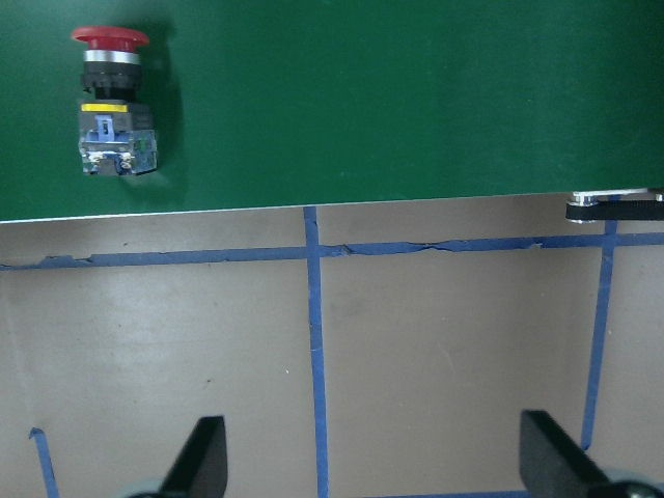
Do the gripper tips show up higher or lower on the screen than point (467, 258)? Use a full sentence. The gripper tips are lower in the image.
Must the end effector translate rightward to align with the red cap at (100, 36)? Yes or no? no
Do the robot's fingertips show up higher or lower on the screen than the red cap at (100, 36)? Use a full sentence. In the picture, the robot's fingertips appear lower than the red cap at (100, 36).
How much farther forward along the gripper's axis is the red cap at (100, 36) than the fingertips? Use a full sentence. Looking down the gripper's axis, the fingertips are behind the red cap at (100, 36) by 11.4 centimeters.
